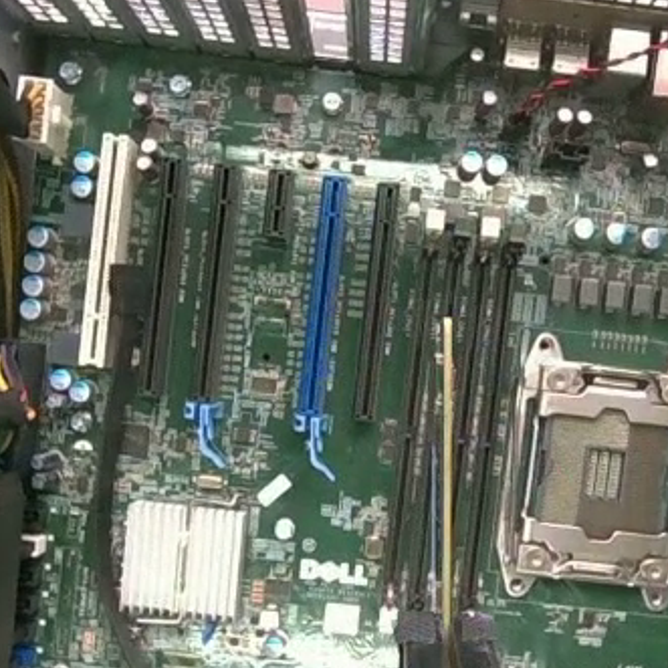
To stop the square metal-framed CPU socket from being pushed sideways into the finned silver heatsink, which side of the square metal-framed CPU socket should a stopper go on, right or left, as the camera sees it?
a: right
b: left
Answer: b
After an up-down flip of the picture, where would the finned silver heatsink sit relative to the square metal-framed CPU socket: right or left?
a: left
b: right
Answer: a
